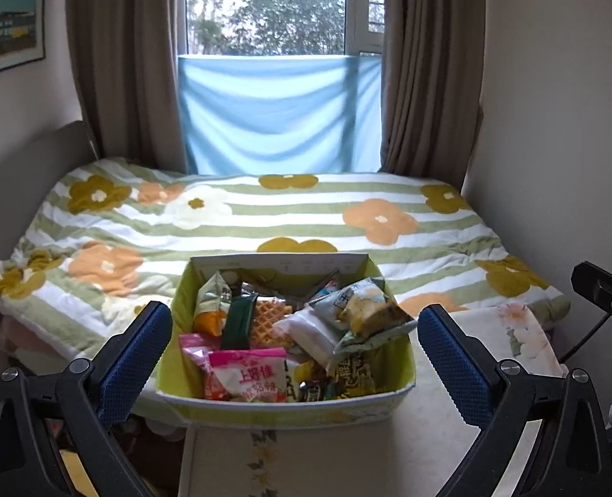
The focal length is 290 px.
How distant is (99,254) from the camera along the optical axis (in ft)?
2.712

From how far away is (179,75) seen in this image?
1168mm

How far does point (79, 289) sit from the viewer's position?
26.58 inches

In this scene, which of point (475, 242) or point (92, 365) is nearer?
point (92, 365)

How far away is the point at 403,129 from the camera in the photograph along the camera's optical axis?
4.217 feet

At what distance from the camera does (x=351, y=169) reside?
61.78 inches

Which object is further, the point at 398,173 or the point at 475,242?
the point at 398,173

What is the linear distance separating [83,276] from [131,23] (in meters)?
1.100

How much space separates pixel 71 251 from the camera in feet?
2.566

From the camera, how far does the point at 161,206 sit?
115.5 centimetres

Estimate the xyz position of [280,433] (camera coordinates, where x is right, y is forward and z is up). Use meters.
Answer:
(-0.034, 0.366, -0.272)

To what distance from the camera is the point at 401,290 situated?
858 millimetres

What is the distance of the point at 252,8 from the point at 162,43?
0.470m

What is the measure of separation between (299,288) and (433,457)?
371mm

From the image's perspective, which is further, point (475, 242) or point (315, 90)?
point (315, 90)

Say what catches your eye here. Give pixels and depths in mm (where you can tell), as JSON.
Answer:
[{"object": "cream floral cloth", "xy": [334, 476]}, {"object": "headboard", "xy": [6, 196]}, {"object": "blue cloth", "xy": [276, 116], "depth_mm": 1368}, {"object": "waffle-print packet", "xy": [270, 322], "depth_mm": 421}, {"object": "pink packet", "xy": [248, 375], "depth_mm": 345}, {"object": "yellow-green cardboard box", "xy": [407, 369], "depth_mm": 333}]

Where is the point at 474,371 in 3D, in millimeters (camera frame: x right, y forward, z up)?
(51, 72, -38)

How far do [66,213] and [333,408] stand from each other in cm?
121.5
